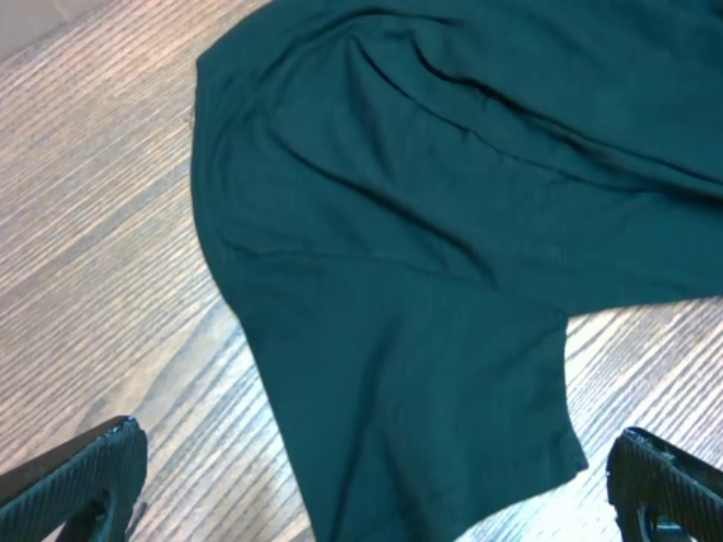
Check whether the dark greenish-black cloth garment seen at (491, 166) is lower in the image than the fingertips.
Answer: No.
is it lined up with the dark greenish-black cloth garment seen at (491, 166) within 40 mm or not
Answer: no
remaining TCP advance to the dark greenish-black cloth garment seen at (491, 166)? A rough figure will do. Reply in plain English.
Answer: That'd be 243 mm.
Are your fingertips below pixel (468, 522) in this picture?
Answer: No.
